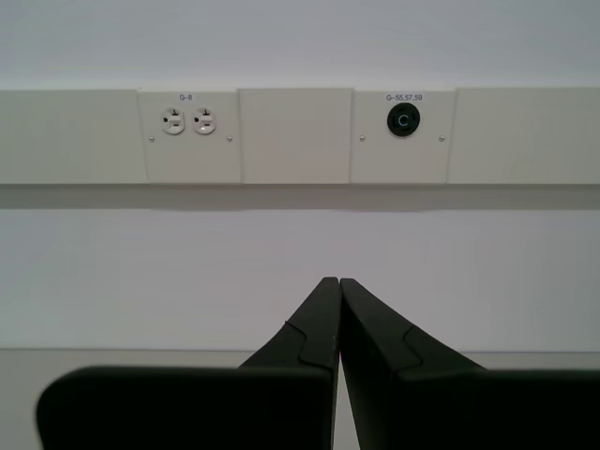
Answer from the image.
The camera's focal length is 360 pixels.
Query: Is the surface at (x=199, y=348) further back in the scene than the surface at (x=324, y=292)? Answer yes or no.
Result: Yes.
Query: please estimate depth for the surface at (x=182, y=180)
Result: 46.7 cm.
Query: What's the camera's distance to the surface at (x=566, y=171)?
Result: 45.8 cm.
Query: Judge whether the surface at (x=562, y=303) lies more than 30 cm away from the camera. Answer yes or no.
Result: Yes.
